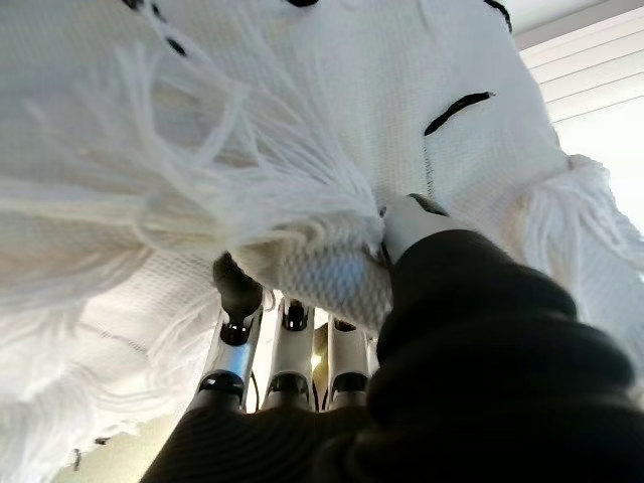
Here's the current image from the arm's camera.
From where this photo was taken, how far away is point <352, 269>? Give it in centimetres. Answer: 8.9 centimetres.
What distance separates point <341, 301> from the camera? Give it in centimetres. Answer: 8.9 centimetres.
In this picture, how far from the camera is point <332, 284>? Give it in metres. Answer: 0.089 metres.
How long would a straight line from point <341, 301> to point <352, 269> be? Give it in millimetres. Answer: 10 millimetres.
